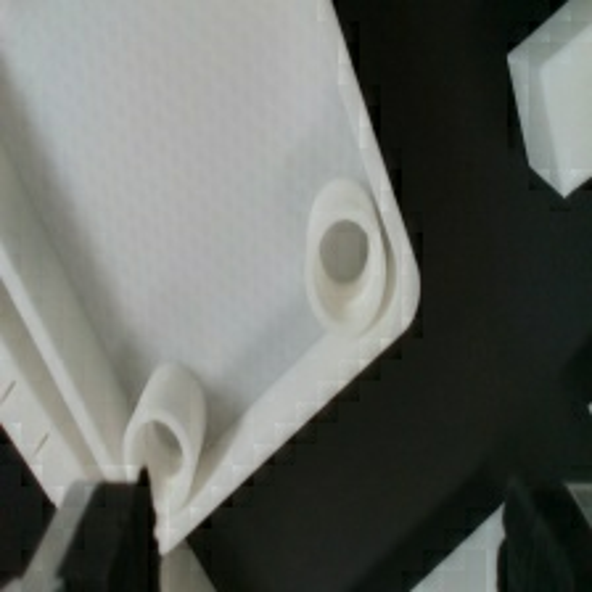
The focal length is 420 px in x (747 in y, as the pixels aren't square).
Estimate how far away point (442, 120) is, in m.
0.184
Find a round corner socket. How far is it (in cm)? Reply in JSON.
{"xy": [347, 260], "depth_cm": 19.3}
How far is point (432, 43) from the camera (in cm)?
17.8
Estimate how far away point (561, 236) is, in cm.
19.3
